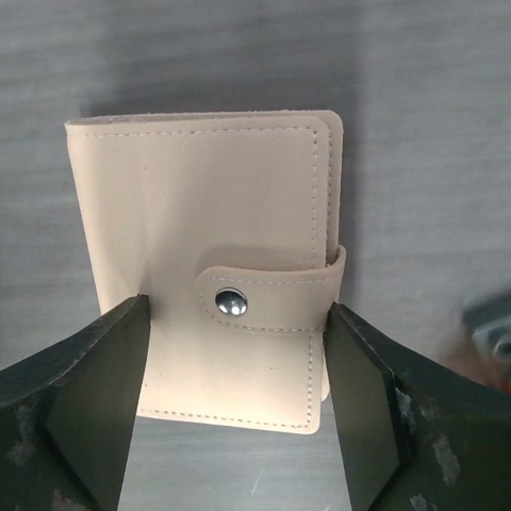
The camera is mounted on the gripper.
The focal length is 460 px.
The span of the beige-tan folding card holder from edge to edge is 0.076 metres.
The z-distance from the camera to the beige-tan folding card holder is 0.125 metres.
